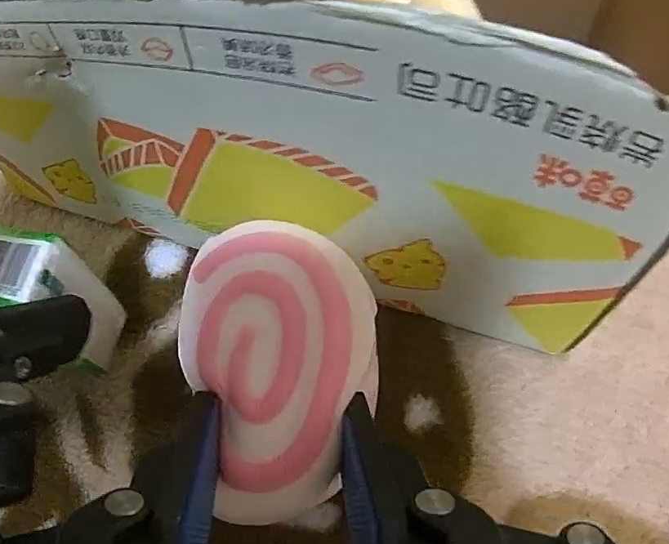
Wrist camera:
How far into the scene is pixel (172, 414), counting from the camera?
around 16.1 cm

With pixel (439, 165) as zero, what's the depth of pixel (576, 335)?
around 4.1 cm

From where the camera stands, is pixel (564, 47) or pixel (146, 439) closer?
pixel (564, 47)

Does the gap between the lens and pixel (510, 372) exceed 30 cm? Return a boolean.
false

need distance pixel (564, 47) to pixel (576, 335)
around 10.3 cm

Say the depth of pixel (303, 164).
around 12.4 cm

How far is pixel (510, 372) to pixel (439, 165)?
around 9.1 cm

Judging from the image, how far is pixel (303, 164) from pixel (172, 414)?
around 9.7 cm

